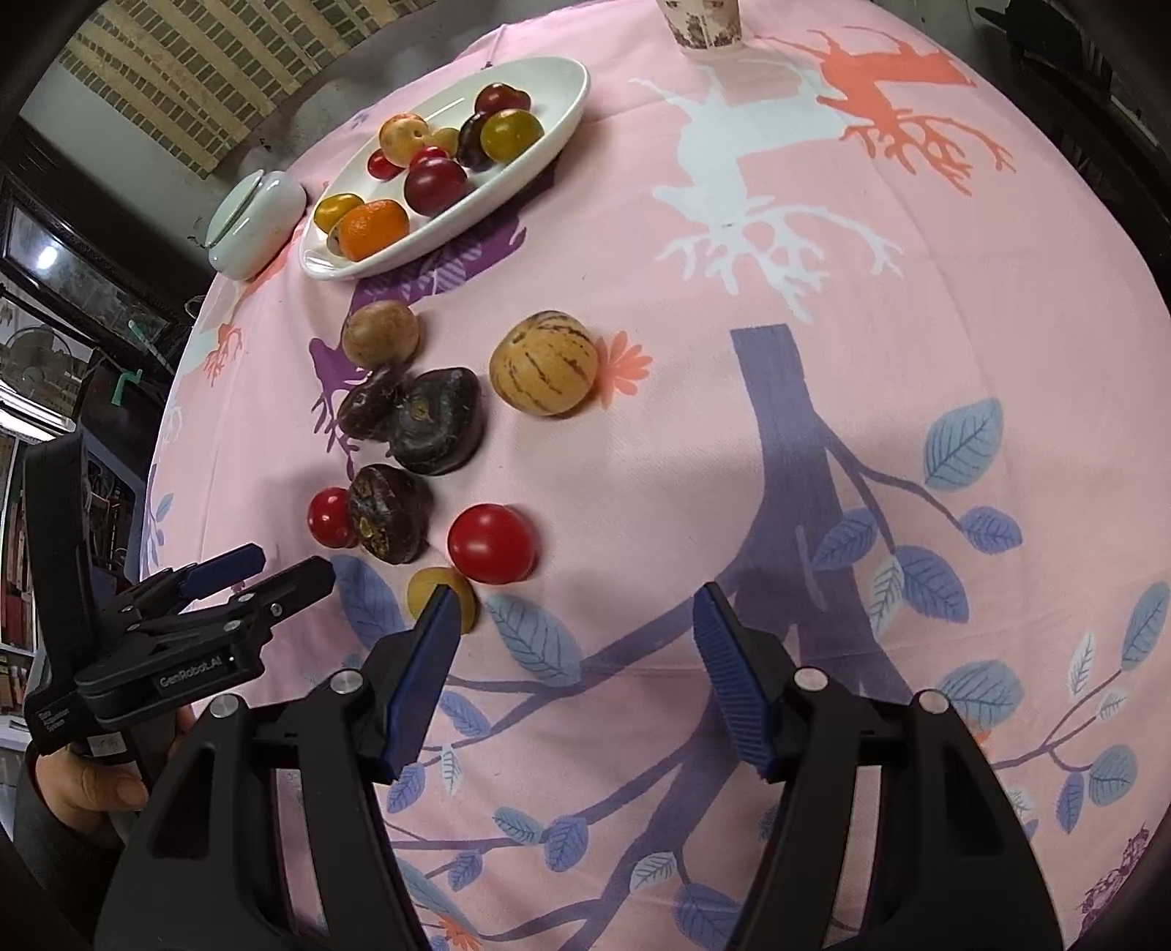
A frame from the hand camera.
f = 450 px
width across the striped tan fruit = 4.0 cm.
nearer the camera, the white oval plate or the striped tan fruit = The striped tan fruit.
